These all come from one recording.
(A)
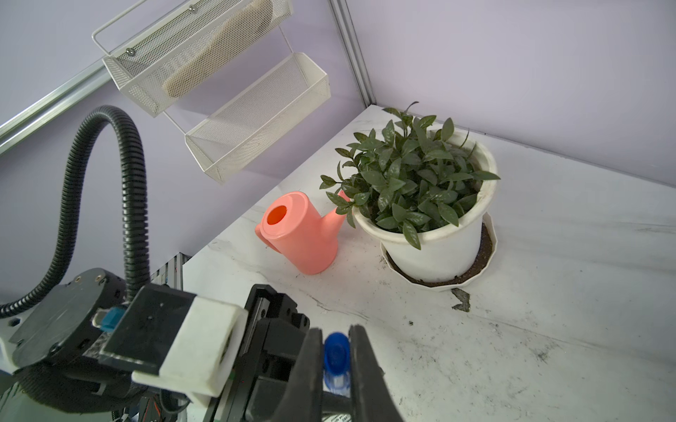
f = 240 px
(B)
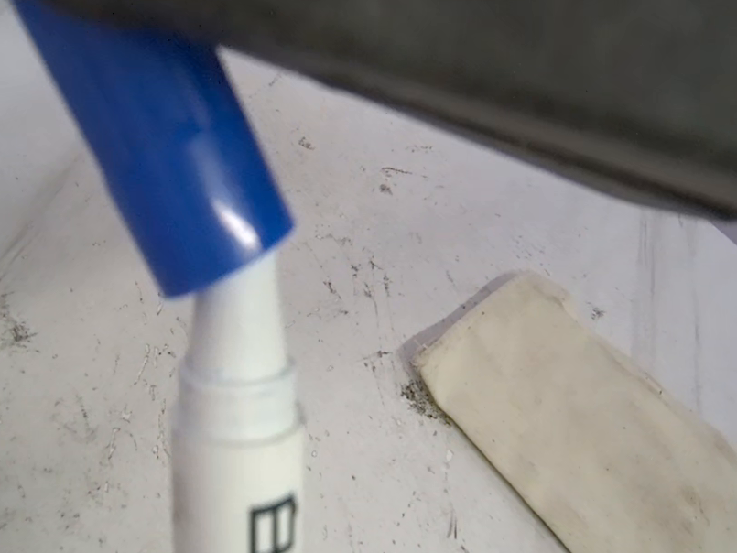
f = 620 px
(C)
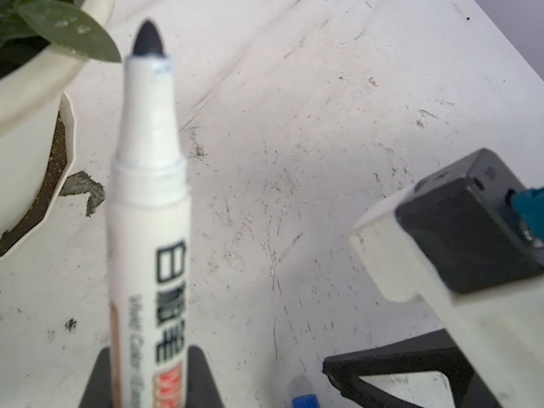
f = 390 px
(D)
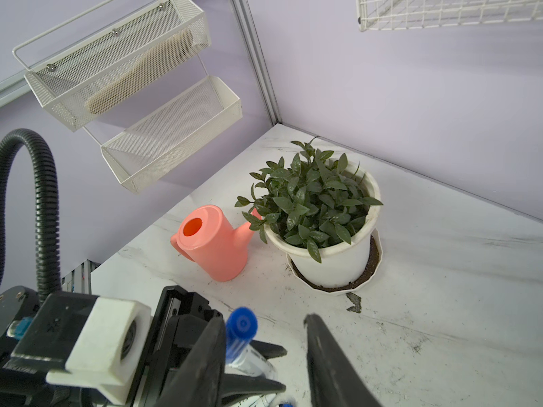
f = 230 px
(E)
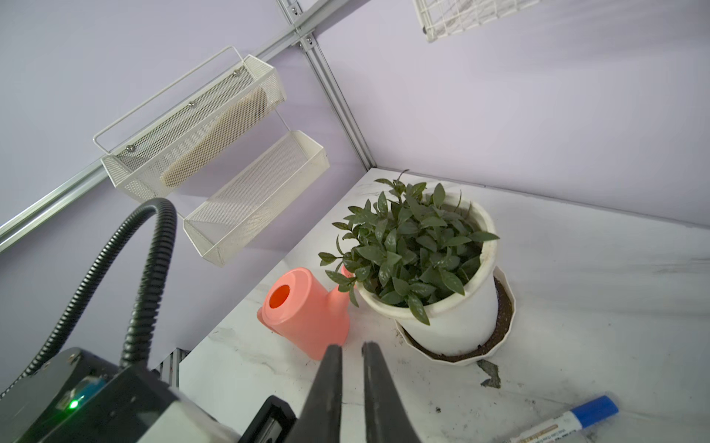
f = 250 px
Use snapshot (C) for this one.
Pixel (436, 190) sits 13.5 cm from the camera.
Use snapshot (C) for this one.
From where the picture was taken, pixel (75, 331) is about 19.2 cm away.
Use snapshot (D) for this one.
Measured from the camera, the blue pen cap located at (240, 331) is 11.2 cm away.
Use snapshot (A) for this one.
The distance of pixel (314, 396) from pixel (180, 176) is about 67.0 cm.
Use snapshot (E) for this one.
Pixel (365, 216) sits 25.8 cm from the camera.
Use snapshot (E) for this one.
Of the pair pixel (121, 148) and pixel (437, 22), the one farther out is pixel (121, 148).
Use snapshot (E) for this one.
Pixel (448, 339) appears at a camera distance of 28.7 cm.
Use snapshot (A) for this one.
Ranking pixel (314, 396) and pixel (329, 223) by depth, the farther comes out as pixel (329, 223).
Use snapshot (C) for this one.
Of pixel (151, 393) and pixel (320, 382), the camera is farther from pixel (320, 382).
